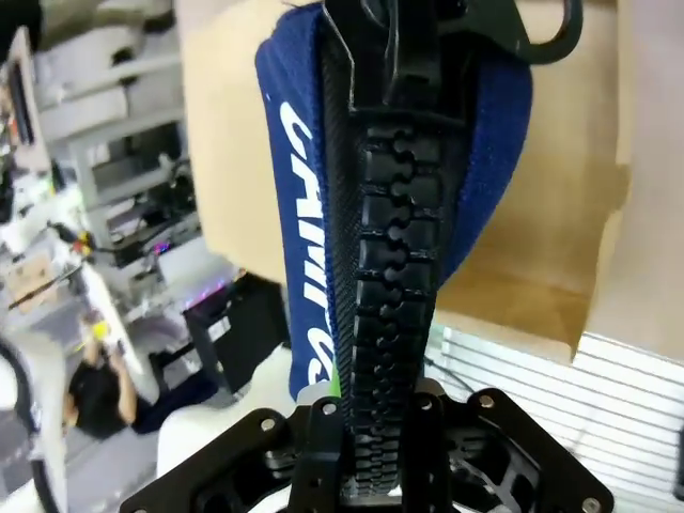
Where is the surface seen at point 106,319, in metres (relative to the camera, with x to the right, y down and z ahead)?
(-1.271, 0.291, 1.830)

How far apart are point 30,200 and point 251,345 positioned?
1.459 metres

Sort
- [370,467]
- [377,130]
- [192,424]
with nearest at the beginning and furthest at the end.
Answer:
[377,130] < [370,467] < [192,424]

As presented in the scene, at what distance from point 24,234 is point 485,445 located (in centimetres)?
181.5

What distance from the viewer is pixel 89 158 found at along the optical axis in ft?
4.771

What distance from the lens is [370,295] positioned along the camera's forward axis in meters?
0.078

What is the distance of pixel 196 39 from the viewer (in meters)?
0.302

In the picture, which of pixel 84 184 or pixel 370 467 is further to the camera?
pixel 84 184

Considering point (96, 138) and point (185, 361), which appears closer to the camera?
point (96, 138)

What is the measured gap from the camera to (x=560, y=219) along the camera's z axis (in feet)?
0.869

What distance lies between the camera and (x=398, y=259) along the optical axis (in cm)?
7.4

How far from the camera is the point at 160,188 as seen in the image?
1.857 meters

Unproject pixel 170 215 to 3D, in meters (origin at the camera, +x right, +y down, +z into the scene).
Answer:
(-0.929, -0.270, 1.968)

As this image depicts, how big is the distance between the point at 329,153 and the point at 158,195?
2.095 meters

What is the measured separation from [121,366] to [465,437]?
7.792 ft

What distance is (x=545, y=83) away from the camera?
8.94 inches

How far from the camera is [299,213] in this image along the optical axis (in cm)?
12.4

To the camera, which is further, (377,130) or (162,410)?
(162,410)

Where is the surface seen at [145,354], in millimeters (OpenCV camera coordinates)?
(-1176, 535, 2101)

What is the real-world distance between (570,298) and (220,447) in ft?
0.904

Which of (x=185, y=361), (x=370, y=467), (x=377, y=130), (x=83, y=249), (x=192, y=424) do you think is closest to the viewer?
(x=377, y=130)

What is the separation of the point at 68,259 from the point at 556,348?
233.7 cm

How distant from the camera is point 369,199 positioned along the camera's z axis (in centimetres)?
7.2
